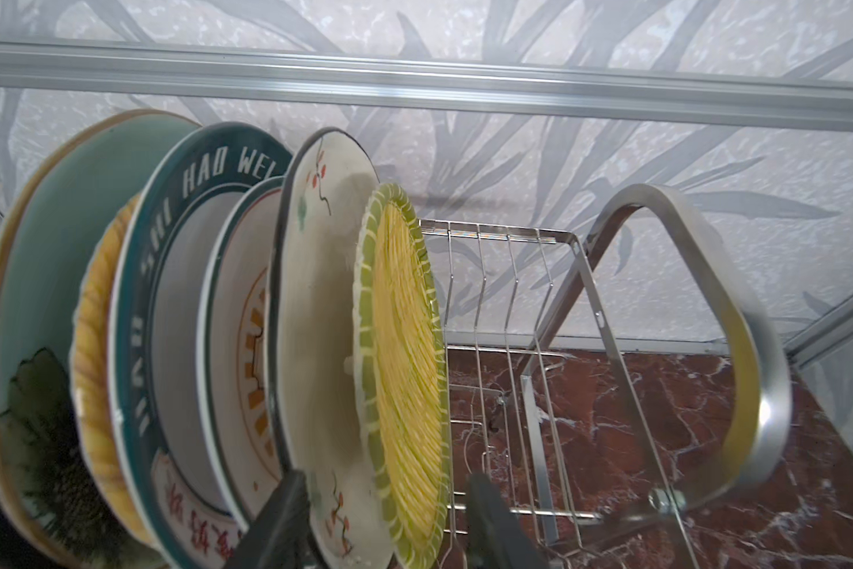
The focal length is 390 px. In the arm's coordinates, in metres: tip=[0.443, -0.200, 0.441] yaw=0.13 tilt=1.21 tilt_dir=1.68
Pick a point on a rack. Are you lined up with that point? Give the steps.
Rack: at (761, 372)
Spot straight below the gripper: (371, 556)
Error right in the picture ≈ 0.151 m
Error up in the picture ≈ 0.049 m
Picture right, in the arm's axes = (cos(yaw), sin(yaw)) = (cos(0.13), sin(0.13)) = (0.992, 0.130)
Picture up, in the arm's axes = (-sin(yaw), cos(yaw)) = (-0.130, 0.992)
Move = error right × picture right + error up × picture up = 0.151 × (0.992, 0.130) + 0.049 × (-0.130, 0.992) = (0.143, 0.068) m
New position = tip + move = (0.443, -0.200) + (0.143, 0.068) = (0.586, -0.132) m
Length of the move = √(0.143² + 0.068²) = 0.158 m
Lined up (within 0.02 m)? 0.158 ≥ 0.02, so no
